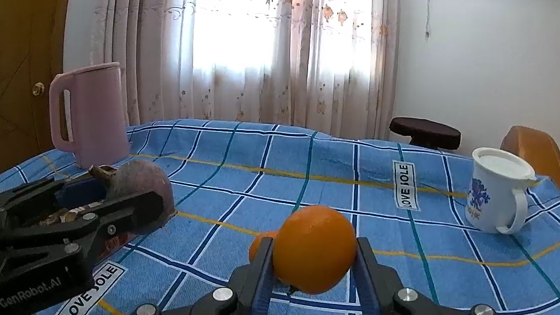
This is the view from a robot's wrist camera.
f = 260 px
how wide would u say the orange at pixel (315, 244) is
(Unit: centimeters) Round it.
about 3 cm
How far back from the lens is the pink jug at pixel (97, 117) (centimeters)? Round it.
about 39 cm
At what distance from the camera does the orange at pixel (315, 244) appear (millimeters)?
about 100 mm
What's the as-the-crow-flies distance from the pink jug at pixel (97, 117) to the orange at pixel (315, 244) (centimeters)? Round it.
about 55 cm
